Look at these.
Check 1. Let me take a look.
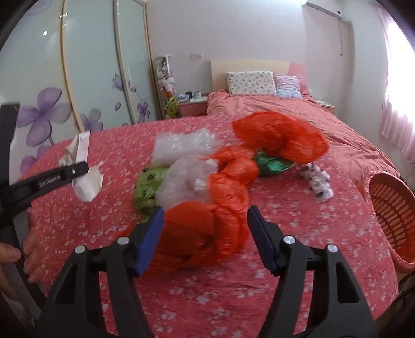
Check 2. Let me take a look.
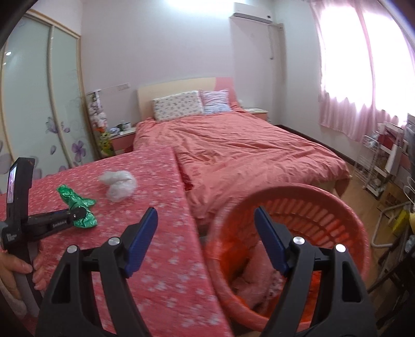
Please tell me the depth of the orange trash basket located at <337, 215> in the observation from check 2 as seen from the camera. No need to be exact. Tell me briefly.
I'd say 226 millimeters.
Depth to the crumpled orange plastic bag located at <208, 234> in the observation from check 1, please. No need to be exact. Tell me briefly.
It's 124 millimeters away.
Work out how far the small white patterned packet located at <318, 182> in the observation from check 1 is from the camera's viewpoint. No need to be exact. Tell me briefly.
About 202 millimeters from the camera.
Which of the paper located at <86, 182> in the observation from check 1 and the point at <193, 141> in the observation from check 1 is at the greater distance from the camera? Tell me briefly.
The point at <193, 141> in the observation from check 1 is deeper.
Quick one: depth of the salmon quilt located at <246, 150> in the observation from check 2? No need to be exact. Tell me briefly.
Maybe 1028 millimeters.
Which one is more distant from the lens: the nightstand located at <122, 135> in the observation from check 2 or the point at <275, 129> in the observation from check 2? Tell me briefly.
The nightstand located at <122, 135> in the observation from check 2 is deeper.
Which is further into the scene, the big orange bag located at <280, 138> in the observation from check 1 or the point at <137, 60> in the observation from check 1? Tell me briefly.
The point at <137, 60> in the observation from check 1 sits farther back.
